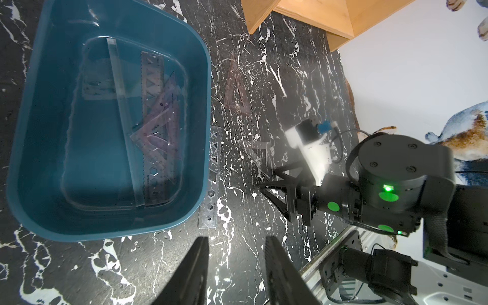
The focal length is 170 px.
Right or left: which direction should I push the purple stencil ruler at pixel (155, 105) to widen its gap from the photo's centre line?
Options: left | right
left
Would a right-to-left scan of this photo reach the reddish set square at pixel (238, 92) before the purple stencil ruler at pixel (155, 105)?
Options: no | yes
yes
